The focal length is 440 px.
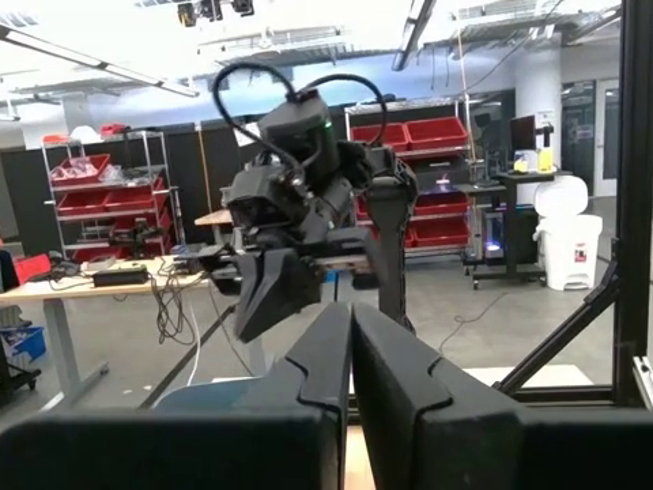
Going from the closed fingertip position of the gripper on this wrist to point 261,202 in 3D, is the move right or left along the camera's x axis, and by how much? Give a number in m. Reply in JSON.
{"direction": "left", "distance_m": 0.061}

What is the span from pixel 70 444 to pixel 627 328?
0.825 metres

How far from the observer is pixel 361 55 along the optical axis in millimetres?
5200

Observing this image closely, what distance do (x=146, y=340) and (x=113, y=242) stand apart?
3.010 ft

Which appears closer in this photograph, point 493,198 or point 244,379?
point 244,379

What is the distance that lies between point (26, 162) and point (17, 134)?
1.674 feet

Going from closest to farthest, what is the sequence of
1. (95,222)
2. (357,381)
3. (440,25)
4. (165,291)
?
(357,381)
(165,291)
(440,25)
(95,222)

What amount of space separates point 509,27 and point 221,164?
3562 mm

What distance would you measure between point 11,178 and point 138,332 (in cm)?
295.0

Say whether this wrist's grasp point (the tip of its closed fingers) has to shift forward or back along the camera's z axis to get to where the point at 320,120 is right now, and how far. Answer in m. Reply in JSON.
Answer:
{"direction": "forward", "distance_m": 0.282}

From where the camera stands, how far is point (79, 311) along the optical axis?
4.342 metres

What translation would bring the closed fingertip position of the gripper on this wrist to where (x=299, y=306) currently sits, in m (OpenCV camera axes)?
(-0.029, 0.033, 0.265)

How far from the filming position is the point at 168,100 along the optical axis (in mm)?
5316

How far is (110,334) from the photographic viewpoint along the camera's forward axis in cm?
366.4

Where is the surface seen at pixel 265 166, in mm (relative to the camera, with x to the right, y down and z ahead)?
(-52, -66, 372)

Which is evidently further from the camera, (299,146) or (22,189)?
(22,189)

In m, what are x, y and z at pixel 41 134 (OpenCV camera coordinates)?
(-3.525, -1.371, 5.276)

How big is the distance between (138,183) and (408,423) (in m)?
5.285

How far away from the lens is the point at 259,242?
39.1 centimetres

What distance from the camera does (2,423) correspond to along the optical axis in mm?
2437

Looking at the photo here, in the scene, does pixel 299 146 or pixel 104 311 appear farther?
pixel 104 311

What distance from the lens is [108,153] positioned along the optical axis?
5.029 m

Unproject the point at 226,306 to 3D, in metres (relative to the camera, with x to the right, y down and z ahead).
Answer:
(-0.906, 0.559, 3.941)

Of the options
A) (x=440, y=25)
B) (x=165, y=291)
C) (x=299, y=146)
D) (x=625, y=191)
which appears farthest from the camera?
(x=440, y=25)

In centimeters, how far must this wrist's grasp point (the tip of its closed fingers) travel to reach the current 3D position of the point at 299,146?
31.7

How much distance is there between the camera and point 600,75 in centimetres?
516.0

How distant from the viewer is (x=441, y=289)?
13.360 ft
